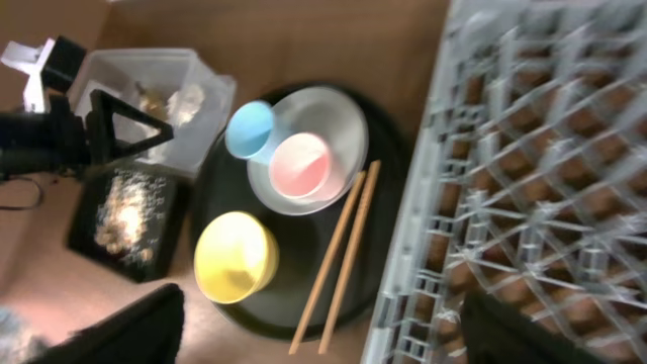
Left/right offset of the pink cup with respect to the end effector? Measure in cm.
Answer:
left: 1.9 centimeters
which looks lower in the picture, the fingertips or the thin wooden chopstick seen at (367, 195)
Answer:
the fingertips
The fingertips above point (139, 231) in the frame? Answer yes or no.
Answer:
no
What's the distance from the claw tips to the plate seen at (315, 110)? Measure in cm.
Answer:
41.8 centimeters
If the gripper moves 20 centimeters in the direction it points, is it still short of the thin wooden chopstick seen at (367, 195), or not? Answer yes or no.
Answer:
yes
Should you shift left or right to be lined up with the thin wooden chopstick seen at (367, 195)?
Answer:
right
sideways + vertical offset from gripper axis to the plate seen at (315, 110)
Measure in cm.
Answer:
left: 1.0 centimeters, down: 3.7 centimeters
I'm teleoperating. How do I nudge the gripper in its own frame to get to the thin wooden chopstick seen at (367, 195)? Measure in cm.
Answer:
right: 5.7 centimeters, down: 11.8 centimeters, forward: 29.9 centimeters
